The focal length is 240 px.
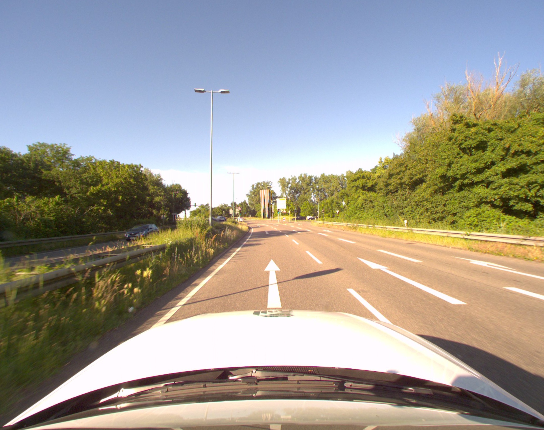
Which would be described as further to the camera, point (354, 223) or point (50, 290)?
point (354, 223)

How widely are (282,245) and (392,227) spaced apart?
9.45m

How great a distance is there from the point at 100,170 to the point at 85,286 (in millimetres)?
29725

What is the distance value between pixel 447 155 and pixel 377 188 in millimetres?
9613

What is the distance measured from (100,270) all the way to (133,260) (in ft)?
5.65

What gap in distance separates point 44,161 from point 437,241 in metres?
64.4

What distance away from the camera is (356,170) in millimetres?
52884

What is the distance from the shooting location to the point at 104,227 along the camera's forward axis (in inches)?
1054

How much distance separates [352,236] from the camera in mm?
17716

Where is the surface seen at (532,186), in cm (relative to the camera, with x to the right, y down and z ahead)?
(1372, -148, 1296)

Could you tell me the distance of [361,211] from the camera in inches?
1267

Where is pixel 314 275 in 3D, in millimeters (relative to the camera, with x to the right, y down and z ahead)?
(1102, 1559, 6330)

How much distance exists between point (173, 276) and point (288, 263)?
11.8 ft

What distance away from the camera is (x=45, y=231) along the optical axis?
1923 cm

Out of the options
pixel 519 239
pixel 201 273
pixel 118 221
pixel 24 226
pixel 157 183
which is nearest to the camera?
pixel 201 273

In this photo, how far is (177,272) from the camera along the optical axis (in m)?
6.36

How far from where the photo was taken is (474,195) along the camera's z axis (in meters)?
15.1

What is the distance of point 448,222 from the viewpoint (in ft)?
55.8

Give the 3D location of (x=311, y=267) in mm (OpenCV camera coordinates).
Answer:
(1167, 1546, 7194)

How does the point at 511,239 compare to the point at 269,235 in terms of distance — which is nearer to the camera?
the point at 511,239

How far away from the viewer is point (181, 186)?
3078 inches

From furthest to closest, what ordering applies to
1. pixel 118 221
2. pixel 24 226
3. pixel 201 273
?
pixel 118 221 → pixel 24 226 → pixel 201 273

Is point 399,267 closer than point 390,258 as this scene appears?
Yes
